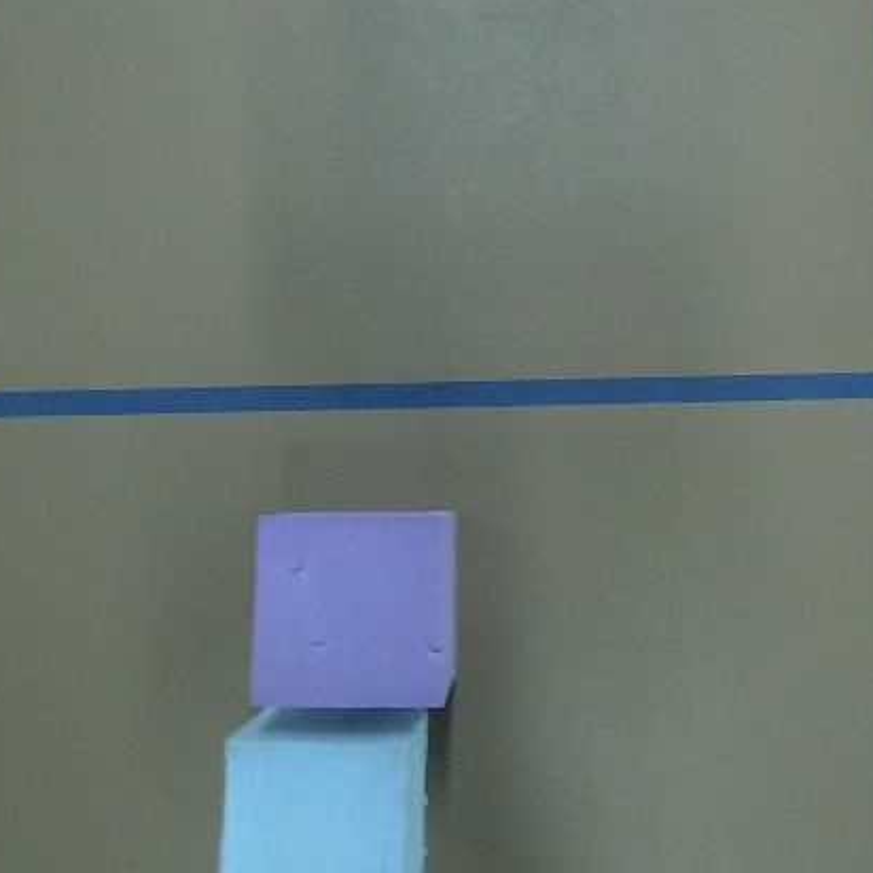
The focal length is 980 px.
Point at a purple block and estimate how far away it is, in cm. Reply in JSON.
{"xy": [354, 619], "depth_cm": 31.4}
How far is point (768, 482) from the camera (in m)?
0.37
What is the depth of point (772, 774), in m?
0.36
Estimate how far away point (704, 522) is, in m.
0.37
